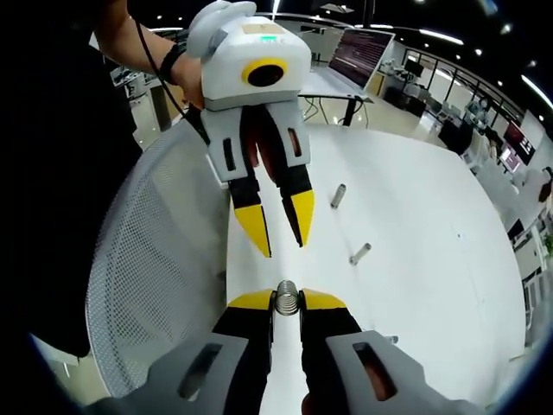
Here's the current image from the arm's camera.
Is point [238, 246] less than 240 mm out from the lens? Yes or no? No.
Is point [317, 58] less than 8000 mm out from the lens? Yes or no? Yes.
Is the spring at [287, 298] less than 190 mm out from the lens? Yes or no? Yes.
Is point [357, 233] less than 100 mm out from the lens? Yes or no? No.
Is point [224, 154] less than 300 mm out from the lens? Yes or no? Yes.
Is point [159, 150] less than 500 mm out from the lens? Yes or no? Yes.
